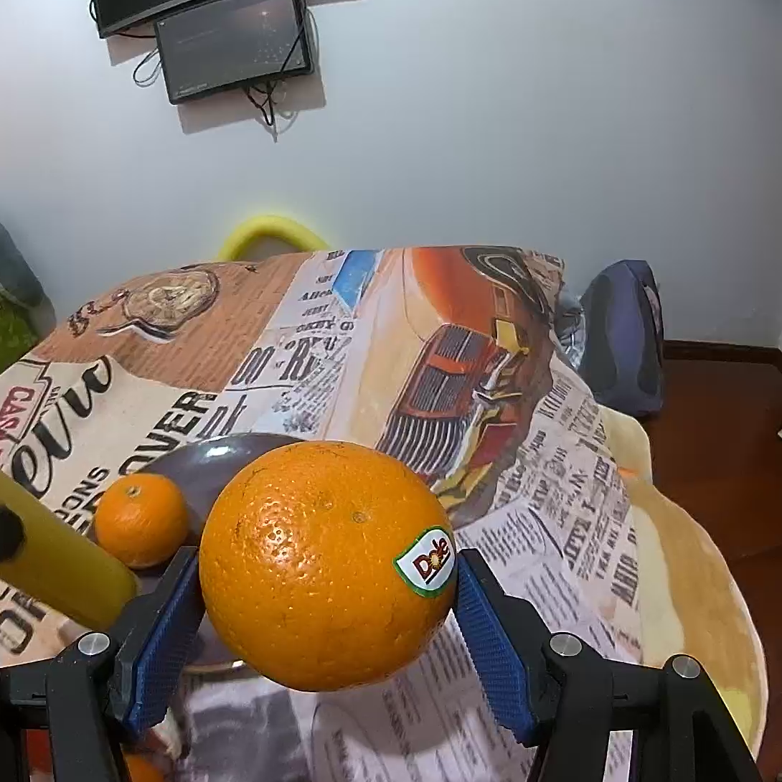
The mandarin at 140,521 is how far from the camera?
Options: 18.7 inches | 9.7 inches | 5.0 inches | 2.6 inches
9.7 inches

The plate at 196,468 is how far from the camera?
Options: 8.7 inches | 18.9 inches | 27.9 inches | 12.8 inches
12.8 inches

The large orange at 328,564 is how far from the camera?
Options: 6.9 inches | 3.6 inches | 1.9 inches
3.6 inches

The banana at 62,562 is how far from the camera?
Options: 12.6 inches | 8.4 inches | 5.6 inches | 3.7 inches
5.6 inches

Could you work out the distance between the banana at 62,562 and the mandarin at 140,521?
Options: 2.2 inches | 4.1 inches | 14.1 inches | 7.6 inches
4.1 inches

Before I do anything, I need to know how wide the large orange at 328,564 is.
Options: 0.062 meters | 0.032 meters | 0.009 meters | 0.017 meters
0.062 meters

